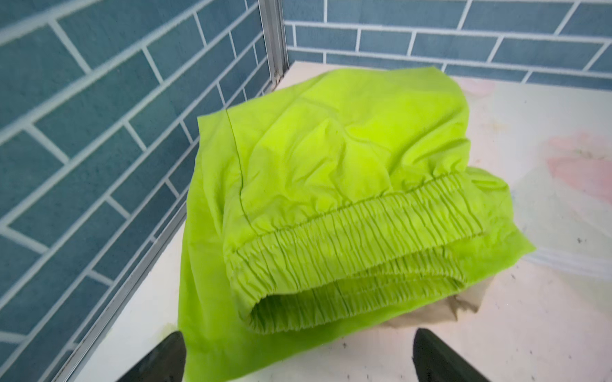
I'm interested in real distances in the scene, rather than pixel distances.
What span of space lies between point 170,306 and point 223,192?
0.383 feet

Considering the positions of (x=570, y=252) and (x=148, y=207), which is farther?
(x=148, y=207)

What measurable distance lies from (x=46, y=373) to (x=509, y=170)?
530 millimetres

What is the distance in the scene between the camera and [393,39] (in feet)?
1.389

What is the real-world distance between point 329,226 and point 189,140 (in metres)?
0.276

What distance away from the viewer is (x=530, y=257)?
0.220 meters

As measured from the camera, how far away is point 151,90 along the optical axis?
10.44 inches

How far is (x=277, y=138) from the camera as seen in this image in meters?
0.211

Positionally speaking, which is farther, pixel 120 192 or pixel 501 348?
pixel 120 192

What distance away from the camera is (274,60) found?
489mm

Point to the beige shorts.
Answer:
(466, 306)

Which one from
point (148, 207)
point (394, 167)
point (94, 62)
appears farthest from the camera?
point (148, 207)

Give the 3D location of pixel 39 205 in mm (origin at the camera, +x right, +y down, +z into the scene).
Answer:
(-223, 11, 186)

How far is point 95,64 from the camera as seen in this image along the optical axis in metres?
0.210

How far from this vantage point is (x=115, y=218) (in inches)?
9.76

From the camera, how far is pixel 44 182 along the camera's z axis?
0.187 meters

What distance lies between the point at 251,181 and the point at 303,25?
0.401 meters

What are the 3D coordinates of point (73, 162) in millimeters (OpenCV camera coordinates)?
(-211, -24, 205)
